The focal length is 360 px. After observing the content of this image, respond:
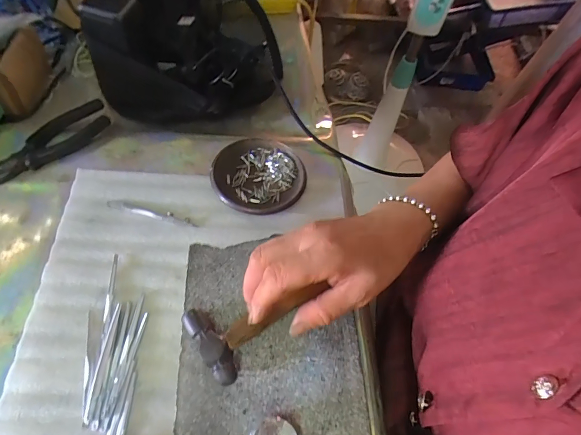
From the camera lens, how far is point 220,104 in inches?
19.08

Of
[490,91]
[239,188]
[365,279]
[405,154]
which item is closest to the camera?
[365,279]

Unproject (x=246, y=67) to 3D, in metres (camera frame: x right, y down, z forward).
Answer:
(-0.062, -0.210, 0.502)

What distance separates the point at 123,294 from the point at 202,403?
149mm

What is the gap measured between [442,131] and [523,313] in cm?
128.5

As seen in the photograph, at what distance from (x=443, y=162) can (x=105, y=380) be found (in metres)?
0.395

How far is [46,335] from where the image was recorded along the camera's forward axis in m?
0.323

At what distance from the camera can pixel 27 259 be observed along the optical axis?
14.23 inches

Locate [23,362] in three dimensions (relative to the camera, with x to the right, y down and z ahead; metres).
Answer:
(-0.243, 0.132, 0.309)

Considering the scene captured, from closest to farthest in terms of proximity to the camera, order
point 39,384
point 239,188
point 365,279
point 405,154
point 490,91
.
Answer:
point 365,279
point 39,384
point 239,188
point 405,154
point 490,91

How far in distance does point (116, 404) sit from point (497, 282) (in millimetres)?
317

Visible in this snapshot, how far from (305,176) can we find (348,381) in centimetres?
24.8

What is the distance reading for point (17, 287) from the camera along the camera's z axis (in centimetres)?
34.5

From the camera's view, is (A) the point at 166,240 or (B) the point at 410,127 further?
(B) the point at 410,127

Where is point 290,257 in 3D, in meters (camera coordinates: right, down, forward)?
(0.000, 0.028, 0.247)

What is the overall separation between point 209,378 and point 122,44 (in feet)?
1.347

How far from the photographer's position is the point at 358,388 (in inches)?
11.39

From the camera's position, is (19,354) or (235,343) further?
(19,354)

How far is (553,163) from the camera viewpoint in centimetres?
22.3

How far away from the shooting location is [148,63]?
535 mm

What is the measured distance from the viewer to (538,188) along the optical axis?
0.229m

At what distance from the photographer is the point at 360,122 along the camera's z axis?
1271 mm

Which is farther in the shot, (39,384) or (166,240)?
(166,240)
